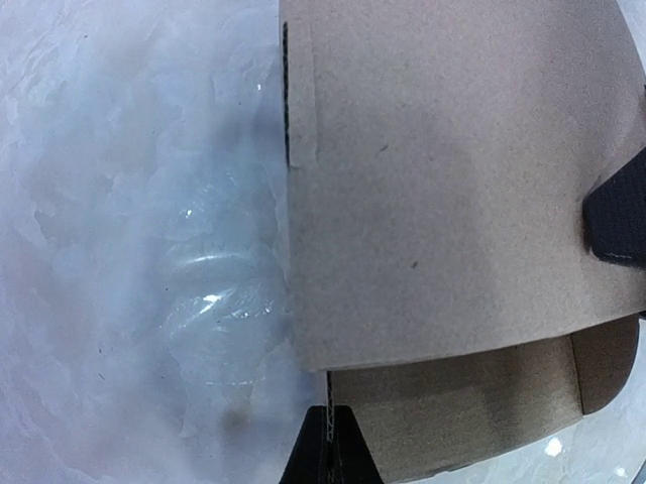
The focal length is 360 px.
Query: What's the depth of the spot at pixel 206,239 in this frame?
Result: In this image, the depth of the spot at pixel 206,239 is roughly 11.7 centimeters.
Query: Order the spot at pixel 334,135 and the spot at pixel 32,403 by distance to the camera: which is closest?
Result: Of the spot at pixel 334,135 and the spot at pixel 32,403, nearest the camera position is the spot at pixel 334,135.
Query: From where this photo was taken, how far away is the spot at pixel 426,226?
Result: The depth at the spot at pixel 426,226 is 6.5 centimeters.
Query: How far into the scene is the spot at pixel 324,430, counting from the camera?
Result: From the viewpoint of this photo, the spot at pixel 324,430 is 7.9 centimeters away.
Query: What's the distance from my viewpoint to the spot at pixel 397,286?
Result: The z-distance from the camera to the spot at pixel 397,286 is 6.5 centimeters.
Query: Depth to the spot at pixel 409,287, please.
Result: From the lens, the spot at pixel 409,287 is about 6.5 centimeters away.
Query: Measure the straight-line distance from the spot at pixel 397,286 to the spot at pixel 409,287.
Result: The spot at pixel 409,287 lies at a distance from the spot at pixel 397,286 of about 0.2 centimeters.
